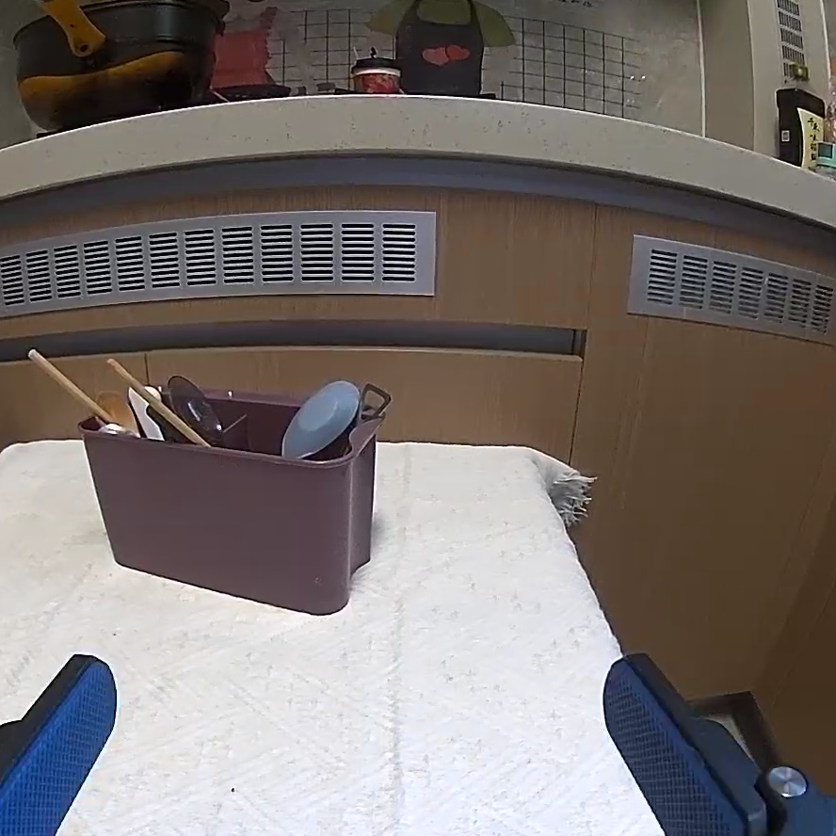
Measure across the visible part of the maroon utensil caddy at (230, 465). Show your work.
Physical size ≈ 13.2 cm
Opposite edges: (206, 587), (245, 392)
Size in the image = √((245 − 206)² + (587 − 392)²) = 199 px
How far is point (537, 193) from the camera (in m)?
0.463
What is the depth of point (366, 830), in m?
0.218
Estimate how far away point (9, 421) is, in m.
0.595
